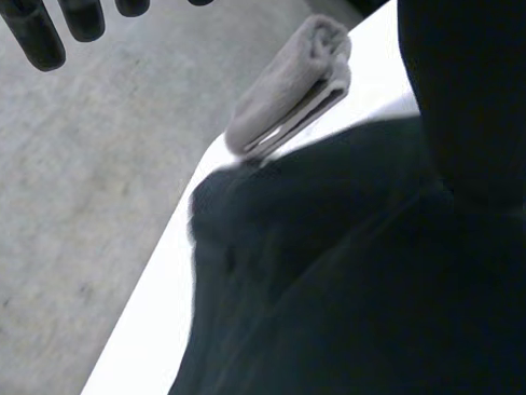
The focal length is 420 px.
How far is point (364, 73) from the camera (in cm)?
54.4
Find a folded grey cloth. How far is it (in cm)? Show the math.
Position in the image: (293, 87)
Endpoints: (241, 158), (346, 32)
Size in pixels = √((346 − 241)² + (158 − 32)²) = 164 px
Actual size ≈ 23.9 cm
Depth = focal length × actual size / size in pixels = 420 × 23.9 / 164 = 61.2 cm
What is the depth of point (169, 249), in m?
0.722
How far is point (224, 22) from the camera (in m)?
1.234
